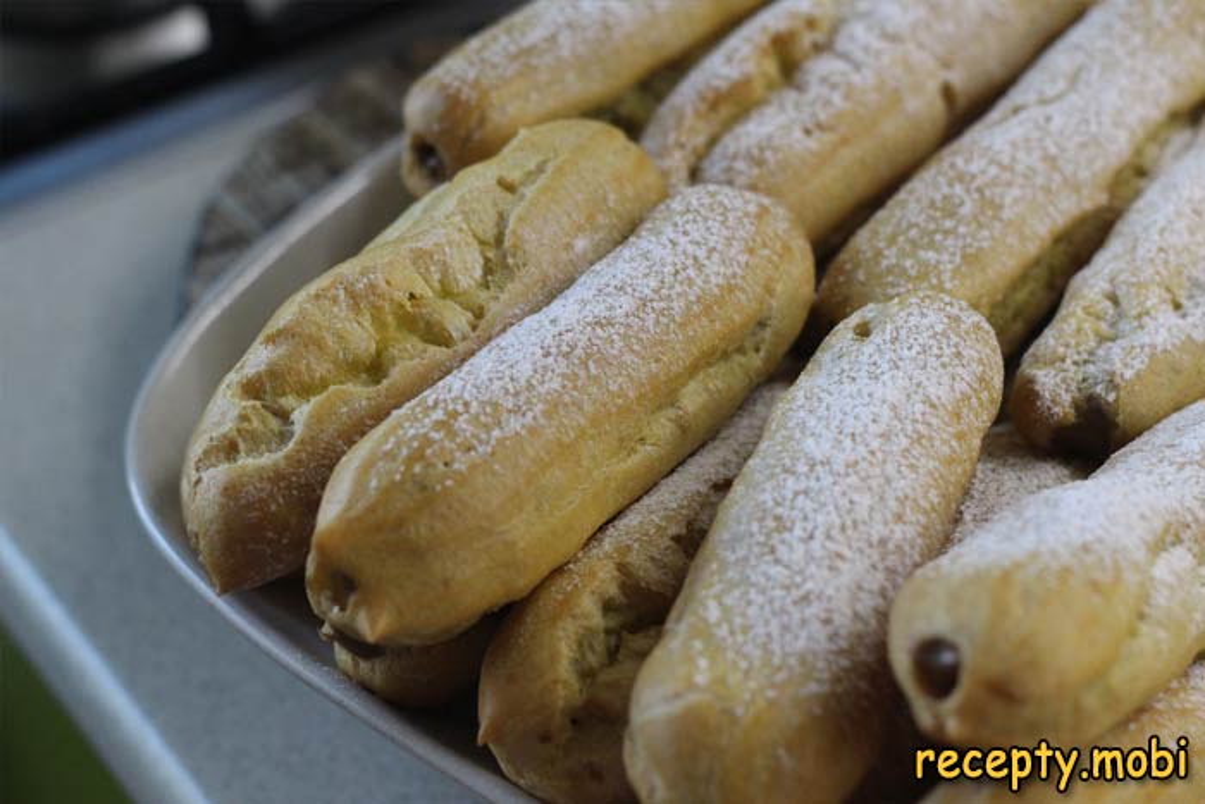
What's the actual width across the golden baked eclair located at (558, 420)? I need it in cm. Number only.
3.8
